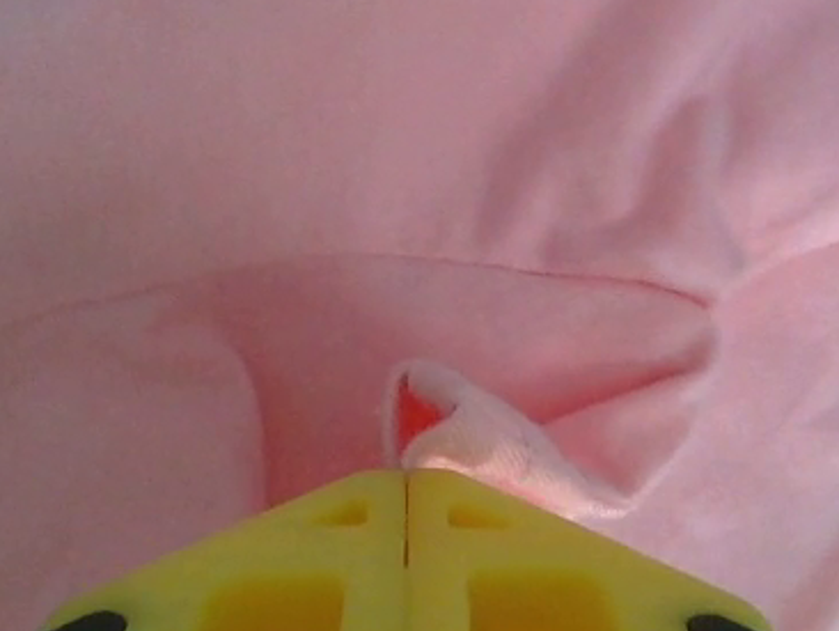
<question>How distant is the pink t-shirt at pixel <500, 441> from the gripper fingertips? Reply in plain English.</question>
<answer>3.1 centimeters, roughly.</answer>
